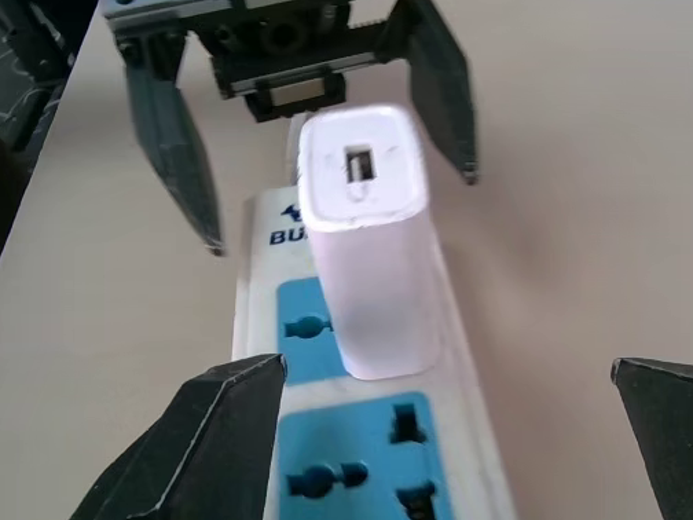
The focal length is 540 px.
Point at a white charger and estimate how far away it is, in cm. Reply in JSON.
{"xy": [362, 165], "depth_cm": 11.7}
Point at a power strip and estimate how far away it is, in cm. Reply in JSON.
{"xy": [389, 495], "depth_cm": 11.6}
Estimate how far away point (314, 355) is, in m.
0.140
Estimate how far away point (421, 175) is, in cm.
11.4
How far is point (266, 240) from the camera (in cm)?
17.0
